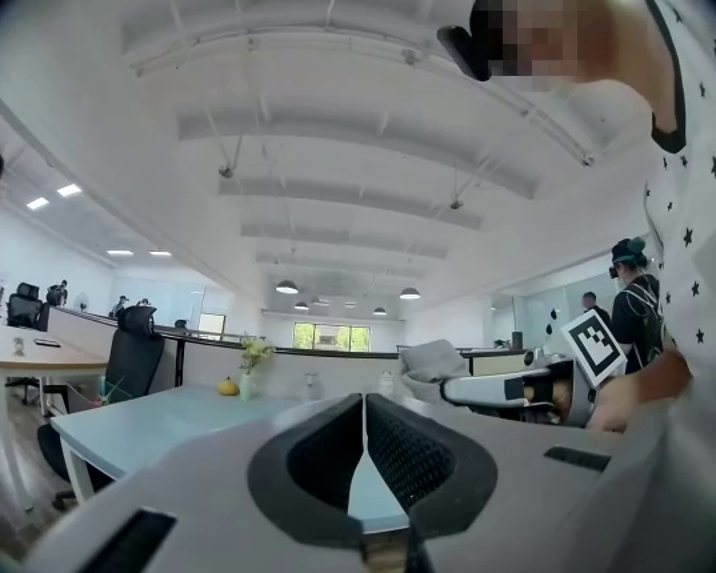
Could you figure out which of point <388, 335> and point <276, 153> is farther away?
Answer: point <388, 335>
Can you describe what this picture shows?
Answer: A wide-angle view from a gripper over a pale desk in a bright open office, with a person in a star-patterned top close by on the right and other people in the background.
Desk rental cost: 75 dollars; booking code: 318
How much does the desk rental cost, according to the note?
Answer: 75 dollars
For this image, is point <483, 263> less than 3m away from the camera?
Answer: no
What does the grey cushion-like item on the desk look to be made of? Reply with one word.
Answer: Fabric
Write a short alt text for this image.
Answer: Gripper's view of a white-ceilinged office with desks, chairs and people.
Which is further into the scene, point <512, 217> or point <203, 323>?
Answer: point <203, 323>
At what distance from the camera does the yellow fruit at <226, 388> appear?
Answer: 0.84m
